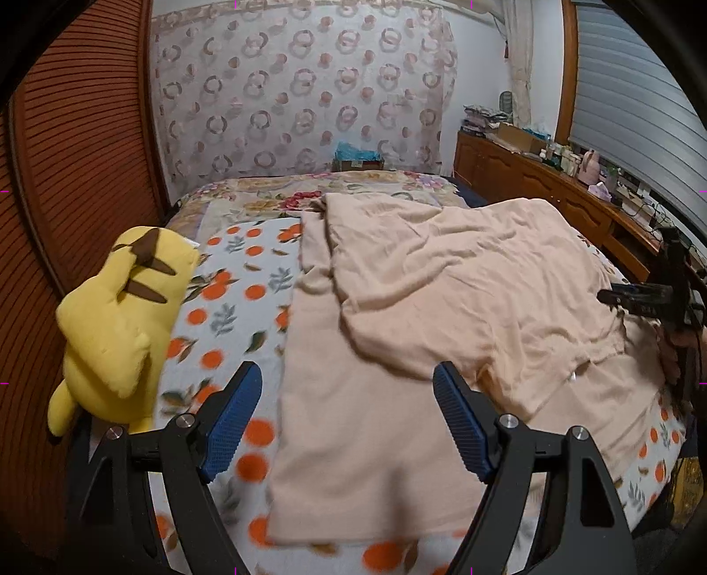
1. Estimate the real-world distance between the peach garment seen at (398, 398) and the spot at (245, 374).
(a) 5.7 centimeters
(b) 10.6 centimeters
(b)
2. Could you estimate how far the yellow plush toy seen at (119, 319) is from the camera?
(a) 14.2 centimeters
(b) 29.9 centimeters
(b)
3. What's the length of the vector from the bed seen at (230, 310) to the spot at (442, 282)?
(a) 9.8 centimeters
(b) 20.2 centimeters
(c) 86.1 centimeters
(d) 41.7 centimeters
(b)
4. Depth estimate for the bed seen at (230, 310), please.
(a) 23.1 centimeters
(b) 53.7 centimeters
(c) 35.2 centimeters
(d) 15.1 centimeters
(a)
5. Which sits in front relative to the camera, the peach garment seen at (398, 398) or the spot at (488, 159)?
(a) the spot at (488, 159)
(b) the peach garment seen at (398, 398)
(b)
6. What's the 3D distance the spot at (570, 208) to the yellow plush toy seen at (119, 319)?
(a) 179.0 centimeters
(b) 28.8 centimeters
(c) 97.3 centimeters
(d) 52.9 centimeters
(a)
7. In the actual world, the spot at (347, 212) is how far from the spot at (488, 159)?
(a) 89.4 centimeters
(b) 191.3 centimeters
(b)
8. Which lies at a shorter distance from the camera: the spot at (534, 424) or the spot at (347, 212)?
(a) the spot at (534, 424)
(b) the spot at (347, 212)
(a)
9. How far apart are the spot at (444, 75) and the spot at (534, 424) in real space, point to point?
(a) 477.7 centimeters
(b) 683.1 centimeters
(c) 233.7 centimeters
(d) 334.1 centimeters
(c)
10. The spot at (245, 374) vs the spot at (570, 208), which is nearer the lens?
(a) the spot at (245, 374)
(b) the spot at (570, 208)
(a)
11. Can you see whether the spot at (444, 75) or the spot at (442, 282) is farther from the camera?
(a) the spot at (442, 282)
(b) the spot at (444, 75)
(b)
